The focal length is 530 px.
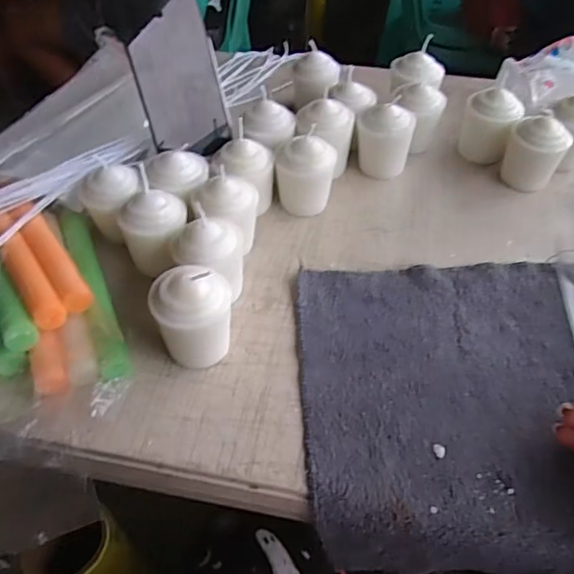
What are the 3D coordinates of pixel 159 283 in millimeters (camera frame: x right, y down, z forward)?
(-91, -3, 380)

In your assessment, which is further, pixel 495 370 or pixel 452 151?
pixel 452 151

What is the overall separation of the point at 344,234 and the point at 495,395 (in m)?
0.204

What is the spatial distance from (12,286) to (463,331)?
358 mm

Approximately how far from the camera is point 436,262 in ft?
1.599

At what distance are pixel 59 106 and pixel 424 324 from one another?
0.432 m

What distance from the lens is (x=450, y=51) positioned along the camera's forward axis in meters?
1.506

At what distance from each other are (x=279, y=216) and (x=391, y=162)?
0.135 metres

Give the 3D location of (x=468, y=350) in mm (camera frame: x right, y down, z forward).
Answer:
(143, 50, 421)

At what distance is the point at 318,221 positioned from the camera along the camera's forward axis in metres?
0.527

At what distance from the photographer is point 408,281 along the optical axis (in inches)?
18.46

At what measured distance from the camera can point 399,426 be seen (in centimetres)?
37.8

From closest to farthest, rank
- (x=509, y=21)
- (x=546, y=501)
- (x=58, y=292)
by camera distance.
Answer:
1. (x=546, y=501)
2. (x=58, y=292)
3. (x=509, y=21)

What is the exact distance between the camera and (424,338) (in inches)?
16.87

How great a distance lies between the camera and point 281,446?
1.216ft

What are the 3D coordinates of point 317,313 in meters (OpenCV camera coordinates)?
(0.025, 0.022, 0.444)

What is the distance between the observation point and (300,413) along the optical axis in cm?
38.6

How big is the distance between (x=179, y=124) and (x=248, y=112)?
0.227 ft

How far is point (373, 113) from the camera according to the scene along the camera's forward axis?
0.541 meters

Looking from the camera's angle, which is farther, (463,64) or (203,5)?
(463,64)

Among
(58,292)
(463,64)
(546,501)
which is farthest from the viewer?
(463,64)

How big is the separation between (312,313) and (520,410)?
0.565 ft

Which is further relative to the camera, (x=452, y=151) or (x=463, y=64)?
(x=463, y=64)
